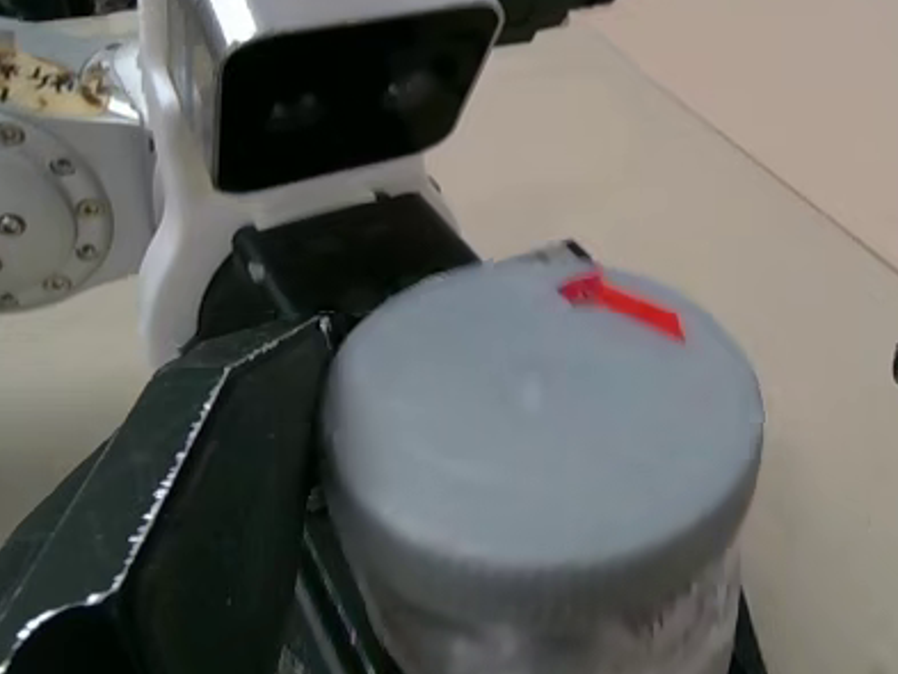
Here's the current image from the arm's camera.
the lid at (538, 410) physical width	0.043 m.
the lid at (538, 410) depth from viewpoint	0.089 m.
